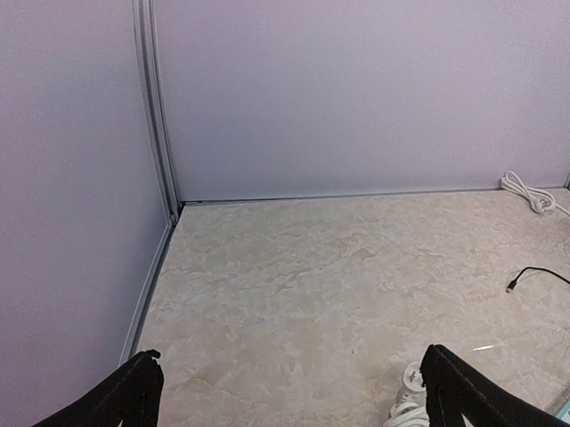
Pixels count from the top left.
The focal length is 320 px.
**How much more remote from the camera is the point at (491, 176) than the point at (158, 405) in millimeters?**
Looks like 627 mm.

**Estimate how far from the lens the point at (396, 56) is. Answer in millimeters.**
Roughly 549 mm.

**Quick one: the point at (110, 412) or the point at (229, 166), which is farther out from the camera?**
The point at (229, 166), I'd say.

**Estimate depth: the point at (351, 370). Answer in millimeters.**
The camera is 327 mm from the point at (351, 370).

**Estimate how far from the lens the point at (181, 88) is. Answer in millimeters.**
About 552 mm from the camera.

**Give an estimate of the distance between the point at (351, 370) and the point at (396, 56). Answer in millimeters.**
About 562 mm.

